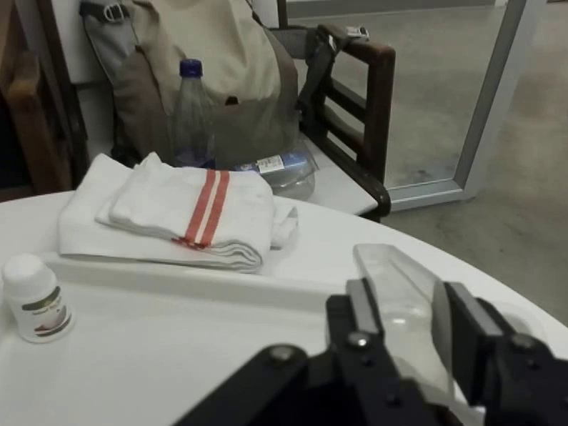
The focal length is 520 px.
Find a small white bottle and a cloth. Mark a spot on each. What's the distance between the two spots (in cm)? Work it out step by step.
Small white bottle: pixel (42, 311), depth ≈ 42.0 cm
Cloth: pixel (90, 238), depth ≈ 47.5 cm
Offset in the image plane ≈ 6.3 cm
Depth offset = 47.5 − 42.0 = 5.5 cm
Total distance = √(offset in the image plane² + depth offset²) = √(6.3² + 5.5²) = 8.4 cm
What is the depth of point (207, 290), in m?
0.48
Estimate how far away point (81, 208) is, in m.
0.49
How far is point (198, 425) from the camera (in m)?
0.10
